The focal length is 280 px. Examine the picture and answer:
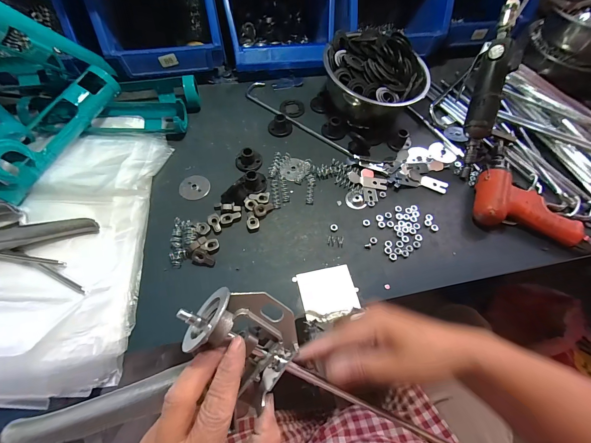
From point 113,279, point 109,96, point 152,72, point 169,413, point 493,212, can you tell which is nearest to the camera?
point 169,413

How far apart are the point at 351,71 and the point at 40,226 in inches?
20.57

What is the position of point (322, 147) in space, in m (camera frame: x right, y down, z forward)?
(0.048, -0.130, 0.489)

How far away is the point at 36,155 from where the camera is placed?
395 mm

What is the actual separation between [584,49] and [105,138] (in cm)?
89.5

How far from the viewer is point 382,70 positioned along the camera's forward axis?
1.578 ft

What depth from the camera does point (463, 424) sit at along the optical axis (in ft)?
1.330

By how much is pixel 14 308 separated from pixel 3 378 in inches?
3.02

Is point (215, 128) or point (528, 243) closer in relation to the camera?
point (528, 243)

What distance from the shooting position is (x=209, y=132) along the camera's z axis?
1.644 ft

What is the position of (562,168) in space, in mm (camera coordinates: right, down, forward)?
(459, -91, 478)

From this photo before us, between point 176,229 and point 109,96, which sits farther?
point 109,96

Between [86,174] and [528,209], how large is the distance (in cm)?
65.7

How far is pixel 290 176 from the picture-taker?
1.491 ft

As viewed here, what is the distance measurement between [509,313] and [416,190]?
0.606 m

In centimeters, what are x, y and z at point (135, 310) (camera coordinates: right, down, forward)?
(-20.1, 11.2, 35.0)

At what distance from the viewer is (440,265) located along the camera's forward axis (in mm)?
397

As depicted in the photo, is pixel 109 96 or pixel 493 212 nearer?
pixel 493 212

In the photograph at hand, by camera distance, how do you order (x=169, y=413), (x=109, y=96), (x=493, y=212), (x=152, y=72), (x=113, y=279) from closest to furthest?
(x=169, y=413), (x=113, y=279), (x=493, y=212), (x=109, y=96), (x=152, y=72)

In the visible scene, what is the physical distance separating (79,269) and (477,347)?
0.452m

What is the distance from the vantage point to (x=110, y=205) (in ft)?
1.334

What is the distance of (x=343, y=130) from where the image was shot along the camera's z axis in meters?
0.511

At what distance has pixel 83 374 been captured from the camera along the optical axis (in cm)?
31.8
